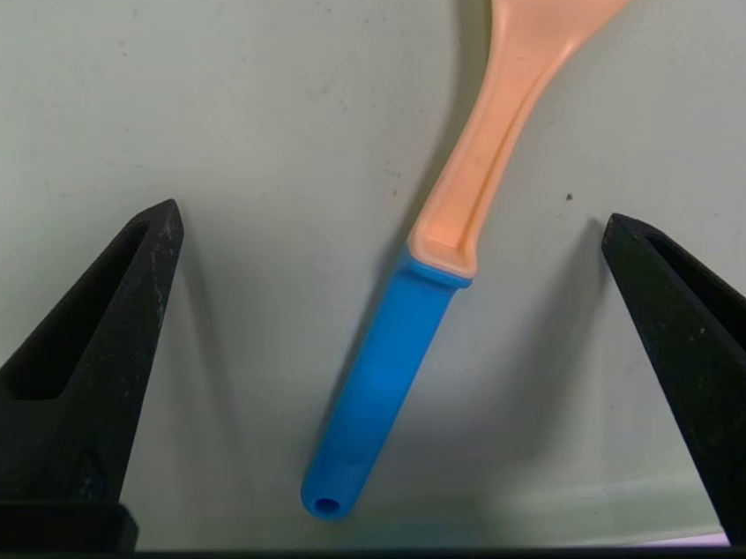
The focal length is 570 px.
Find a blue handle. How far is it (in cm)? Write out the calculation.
Position in the image: (422, 286)
Endpoints: (347, 377), (402, 402)
Size in the image = √((402 − 347)² + (402 − 377)²) = 60 px
Physical size ≈ 1.4 cm
Distance from the camera = focal length × physical size ÷ size in the image = 570 × 1.4 ÷ 60 = 13.3 cm
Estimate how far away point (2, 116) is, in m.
0.123
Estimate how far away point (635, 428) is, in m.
0.148
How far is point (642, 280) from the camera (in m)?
0.107
